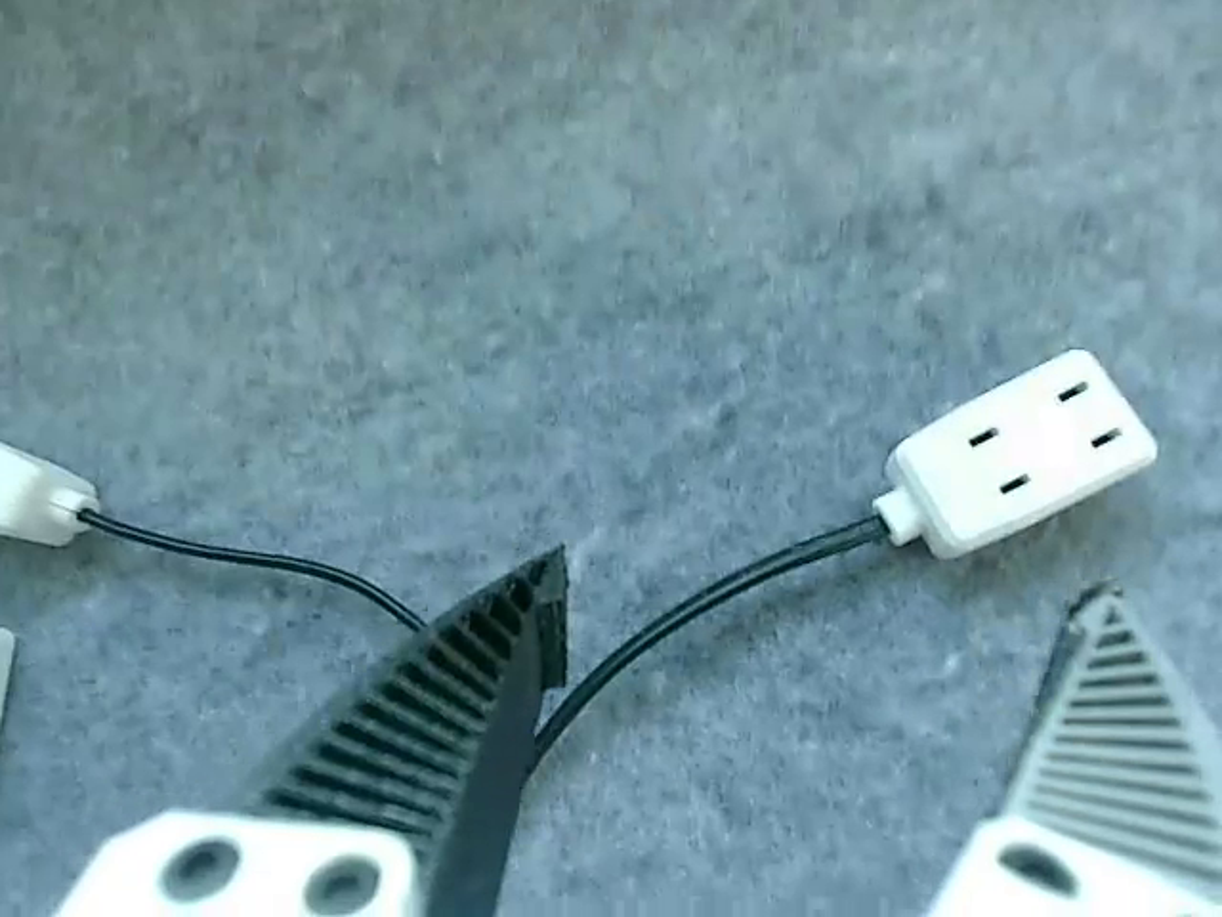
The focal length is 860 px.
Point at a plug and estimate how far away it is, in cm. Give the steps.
Location: (1054, 434)
Endpoints: (978, 400), (1038, 520)
Span in the image = √((1038 − 978)² + (520 − 400)²) = 134 px
Physical span ≈ 2.8 cm
Distance from the camera = focal length × physical span ÷ span in the image = 860 × 2.8 ÷ 134 = 18.0 cm
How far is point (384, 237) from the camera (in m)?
0.241
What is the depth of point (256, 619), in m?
0.222
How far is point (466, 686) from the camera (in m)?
0.098
